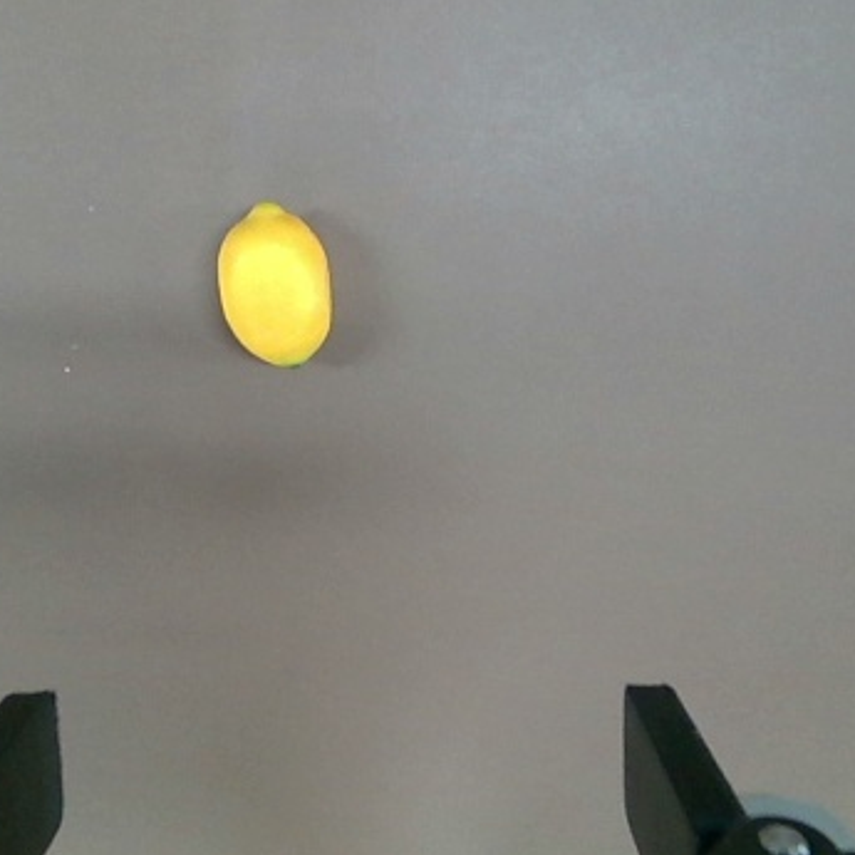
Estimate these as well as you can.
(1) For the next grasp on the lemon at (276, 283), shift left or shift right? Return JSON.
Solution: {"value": "left"}
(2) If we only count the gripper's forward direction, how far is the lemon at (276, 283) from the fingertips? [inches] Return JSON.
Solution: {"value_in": 14.1}
